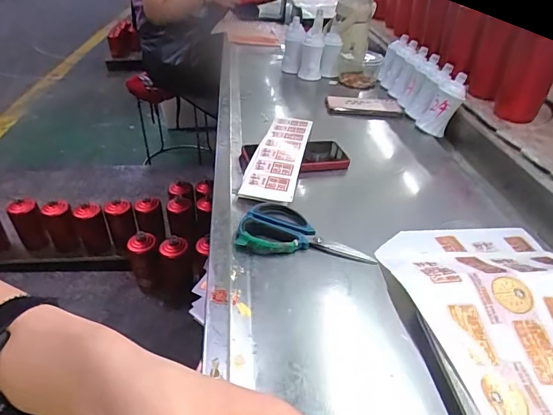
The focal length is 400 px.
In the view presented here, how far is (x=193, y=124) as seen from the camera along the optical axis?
2.099 m

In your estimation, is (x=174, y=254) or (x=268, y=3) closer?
(x=174, y=254)

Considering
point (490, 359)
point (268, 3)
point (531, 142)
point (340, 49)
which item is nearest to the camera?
point (490, 359)

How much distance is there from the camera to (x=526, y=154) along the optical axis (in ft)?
2.195

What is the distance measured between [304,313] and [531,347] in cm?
21.1

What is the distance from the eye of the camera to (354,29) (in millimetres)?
1119

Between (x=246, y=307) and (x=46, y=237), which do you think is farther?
(x=46, y=237)

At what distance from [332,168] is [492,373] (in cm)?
37.3

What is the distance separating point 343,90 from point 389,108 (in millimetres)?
182

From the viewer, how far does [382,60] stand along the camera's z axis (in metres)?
1.012

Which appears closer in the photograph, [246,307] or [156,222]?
[246,307]

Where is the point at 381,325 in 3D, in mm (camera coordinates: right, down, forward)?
(104, 115, 391)

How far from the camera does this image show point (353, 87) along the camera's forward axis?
1051 mm

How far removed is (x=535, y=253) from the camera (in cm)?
50.5

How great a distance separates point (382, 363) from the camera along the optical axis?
35.8 centimetres

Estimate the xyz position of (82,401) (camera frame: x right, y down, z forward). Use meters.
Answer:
(-0.099, 0.099, 0.203)

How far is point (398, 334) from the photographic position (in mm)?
384

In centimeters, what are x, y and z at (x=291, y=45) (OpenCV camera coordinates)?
(4.2, -45.7, 112.2)

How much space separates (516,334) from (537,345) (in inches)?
0.75

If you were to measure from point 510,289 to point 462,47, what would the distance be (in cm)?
68.5

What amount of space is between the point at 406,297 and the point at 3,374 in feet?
1.118

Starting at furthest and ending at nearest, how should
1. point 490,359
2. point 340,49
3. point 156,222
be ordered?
point 156,222
point 340,49
point 490,359

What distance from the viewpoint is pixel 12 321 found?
0.246 meters
